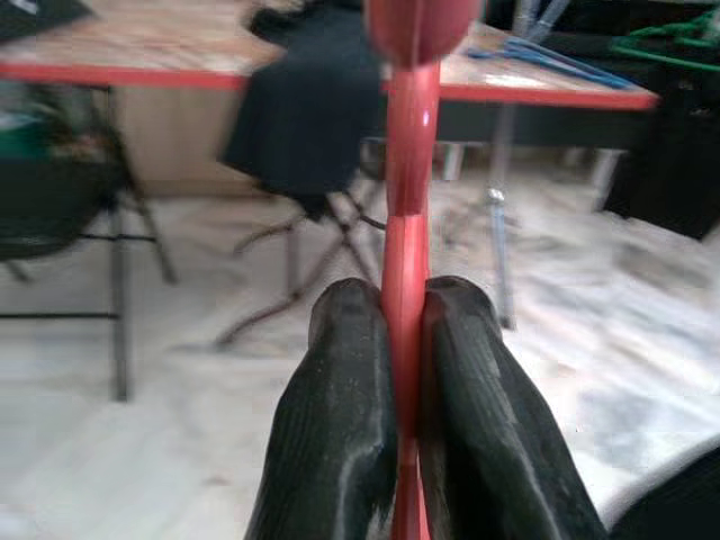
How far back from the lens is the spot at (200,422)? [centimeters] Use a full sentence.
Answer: The range from the camera to the spot at (200,422) is 89.9 centimetres.
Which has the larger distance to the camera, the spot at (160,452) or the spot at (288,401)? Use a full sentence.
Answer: Seen from the camera, of the spot at (160,452) and the spot at (288,401) the further one is the spot at (160,452).
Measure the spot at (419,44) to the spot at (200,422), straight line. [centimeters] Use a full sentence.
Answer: The spot at (200,422) lies at a distance from the spot at (419,44) of about 95.9 centimetres.
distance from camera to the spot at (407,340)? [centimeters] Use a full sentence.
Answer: The spot at (407,340) sits 7.9 centimetres from the camera.
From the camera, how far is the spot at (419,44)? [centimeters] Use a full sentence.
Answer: The camera's distance to the spot at (419,44) comes out to 7.0 centimetres.
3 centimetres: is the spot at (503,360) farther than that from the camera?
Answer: yes
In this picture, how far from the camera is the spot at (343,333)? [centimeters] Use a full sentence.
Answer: Seen from the camera, the spot at (343,333) lies at a depth of 7.1 centimetres.
